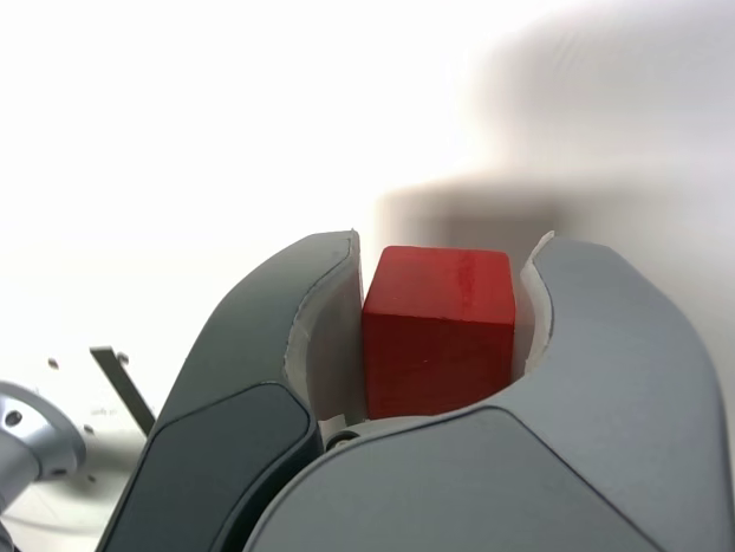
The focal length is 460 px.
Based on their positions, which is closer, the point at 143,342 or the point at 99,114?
the point at 99,114

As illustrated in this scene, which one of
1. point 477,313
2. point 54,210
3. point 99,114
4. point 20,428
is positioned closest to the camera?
point 477,313

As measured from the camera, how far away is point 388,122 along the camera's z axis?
0.19m

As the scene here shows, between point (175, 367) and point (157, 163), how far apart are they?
13.6 centimetres

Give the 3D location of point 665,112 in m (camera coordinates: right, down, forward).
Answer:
(0.108, -0.059, 0.167)

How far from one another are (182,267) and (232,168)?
0.07 metres

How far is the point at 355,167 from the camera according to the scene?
0.20 meters

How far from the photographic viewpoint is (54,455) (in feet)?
1.15

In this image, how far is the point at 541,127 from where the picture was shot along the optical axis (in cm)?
17.8

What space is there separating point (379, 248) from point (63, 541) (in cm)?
50.2

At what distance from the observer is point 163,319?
275mm

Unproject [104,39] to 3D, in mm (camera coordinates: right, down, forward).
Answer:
(-114, -102, 196)

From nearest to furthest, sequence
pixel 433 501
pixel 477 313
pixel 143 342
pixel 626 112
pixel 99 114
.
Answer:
pixel 433 501
pixel 477 313
pixel 626 112
pixel 99 114
pixel 143 342

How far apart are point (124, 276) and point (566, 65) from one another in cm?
24.5

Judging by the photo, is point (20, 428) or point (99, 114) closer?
point (99, 114)

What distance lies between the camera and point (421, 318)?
11.3cm

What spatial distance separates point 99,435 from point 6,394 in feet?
0.24

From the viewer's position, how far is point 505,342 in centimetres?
11.2

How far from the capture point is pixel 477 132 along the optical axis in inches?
7.25

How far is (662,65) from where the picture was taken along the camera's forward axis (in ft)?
0.53

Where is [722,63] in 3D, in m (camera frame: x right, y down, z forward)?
(0.120, -0.072, 0.157)

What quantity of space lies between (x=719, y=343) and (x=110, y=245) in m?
0.31

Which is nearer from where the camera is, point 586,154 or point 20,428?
point 586,154
